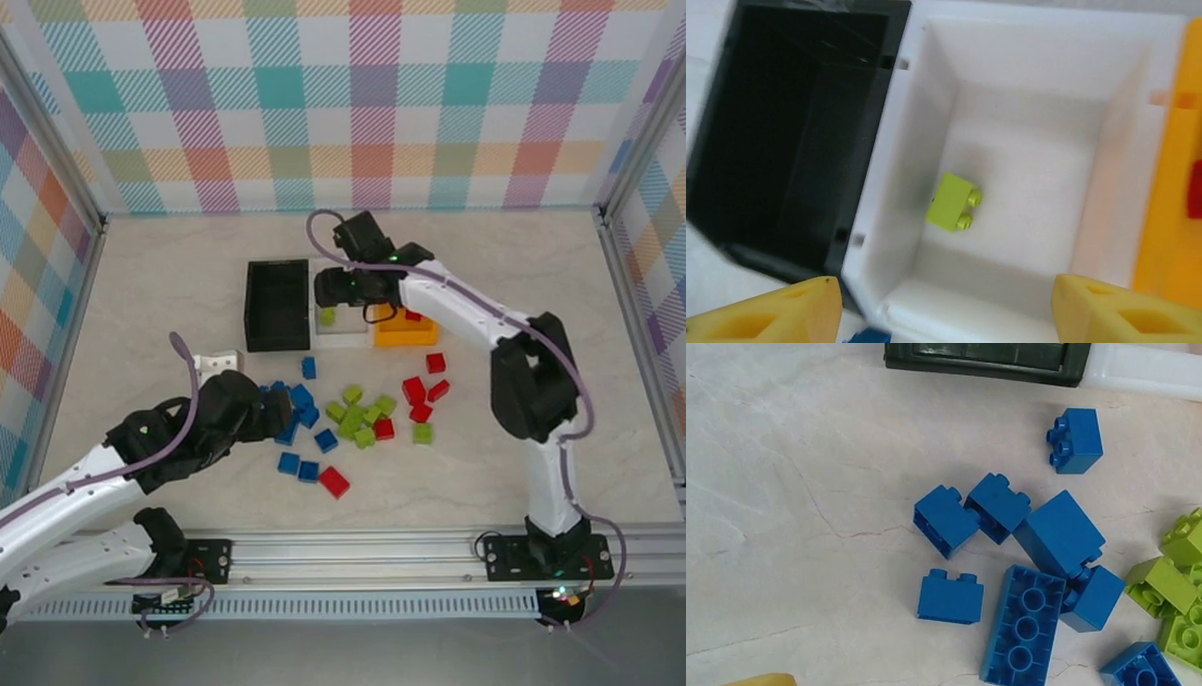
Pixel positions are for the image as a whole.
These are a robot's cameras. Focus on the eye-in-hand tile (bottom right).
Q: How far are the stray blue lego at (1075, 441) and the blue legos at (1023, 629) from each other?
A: 11.4 cm
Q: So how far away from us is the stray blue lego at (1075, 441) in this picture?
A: 25.5 cm
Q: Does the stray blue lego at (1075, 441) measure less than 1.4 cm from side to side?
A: no
